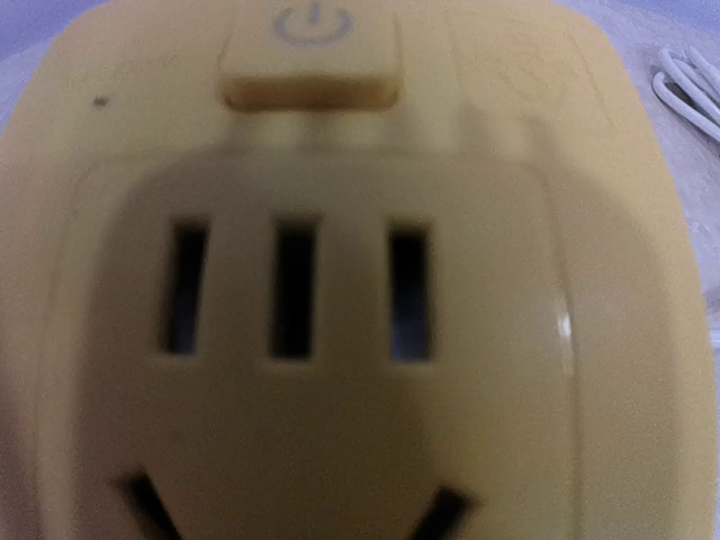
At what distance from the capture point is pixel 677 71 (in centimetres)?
14.5

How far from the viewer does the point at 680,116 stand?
0.508 feet

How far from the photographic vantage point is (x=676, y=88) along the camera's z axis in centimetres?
15.5

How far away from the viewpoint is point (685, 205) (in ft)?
0.441

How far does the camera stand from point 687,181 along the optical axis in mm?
140

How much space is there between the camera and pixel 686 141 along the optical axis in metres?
0.149

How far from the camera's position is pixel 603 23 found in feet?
0.589
